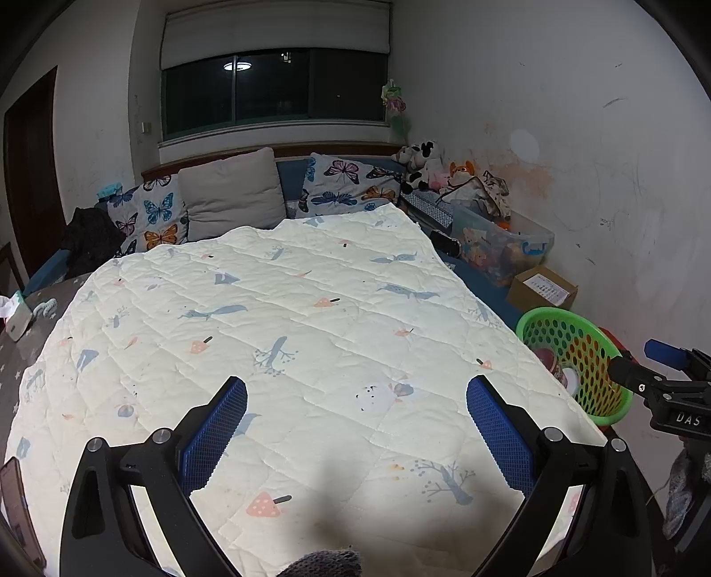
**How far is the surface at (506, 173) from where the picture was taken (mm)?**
1107 mm

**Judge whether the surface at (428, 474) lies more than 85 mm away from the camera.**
Yes

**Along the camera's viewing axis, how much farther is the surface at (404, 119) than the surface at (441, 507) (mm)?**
1705 mm

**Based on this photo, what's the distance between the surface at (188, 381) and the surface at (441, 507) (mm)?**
281 mm

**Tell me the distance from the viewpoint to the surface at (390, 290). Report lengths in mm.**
411 mm

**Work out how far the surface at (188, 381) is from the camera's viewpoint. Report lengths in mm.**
256 mm

